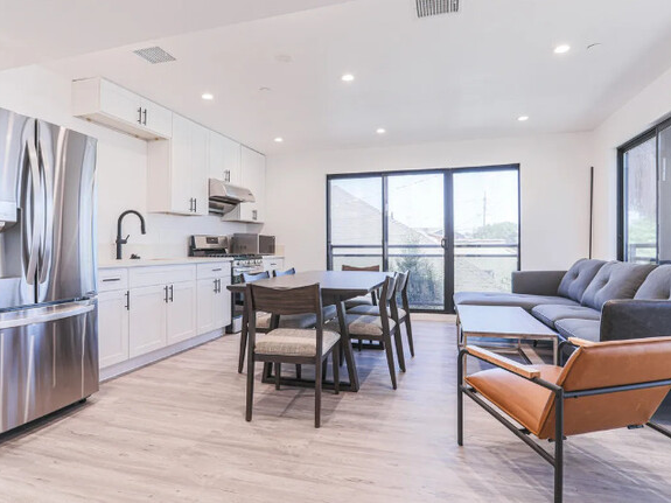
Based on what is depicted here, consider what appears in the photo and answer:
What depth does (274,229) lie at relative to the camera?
6.39m

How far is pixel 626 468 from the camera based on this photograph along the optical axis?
1898 millimetres

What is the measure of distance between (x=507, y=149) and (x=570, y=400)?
469 cm

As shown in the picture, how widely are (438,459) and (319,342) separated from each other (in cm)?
84

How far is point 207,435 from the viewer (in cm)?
216

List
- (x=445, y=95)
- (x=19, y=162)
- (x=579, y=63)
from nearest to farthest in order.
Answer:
(x=19, y=162) → (x=579, y=63) → (x=445, y=95)

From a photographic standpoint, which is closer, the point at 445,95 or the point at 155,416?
the point at 155,416

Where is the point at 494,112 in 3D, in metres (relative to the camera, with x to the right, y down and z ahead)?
(1.76, -1.55, 4.43)

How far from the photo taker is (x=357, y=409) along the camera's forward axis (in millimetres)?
2541

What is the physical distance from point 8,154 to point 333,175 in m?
4.52

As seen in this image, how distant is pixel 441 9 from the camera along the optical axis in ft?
8.00

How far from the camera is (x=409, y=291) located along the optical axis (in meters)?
5.96

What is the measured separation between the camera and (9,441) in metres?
2.08

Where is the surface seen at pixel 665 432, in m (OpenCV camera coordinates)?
(1.40, 0.77, 1.72)

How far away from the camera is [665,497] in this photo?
1.68 meters

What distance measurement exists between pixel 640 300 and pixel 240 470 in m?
2.41

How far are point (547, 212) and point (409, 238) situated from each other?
1869 mm

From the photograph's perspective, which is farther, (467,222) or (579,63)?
(467,222)

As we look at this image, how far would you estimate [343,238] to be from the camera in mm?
6198

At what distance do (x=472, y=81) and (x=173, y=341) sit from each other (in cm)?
367

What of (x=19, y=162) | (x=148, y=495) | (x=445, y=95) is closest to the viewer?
(x=148, y=495)

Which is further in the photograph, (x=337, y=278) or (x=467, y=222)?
(x=467, y=222)

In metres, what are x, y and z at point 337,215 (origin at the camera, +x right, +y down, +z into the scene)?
(0.03, -0.58, 6.23)
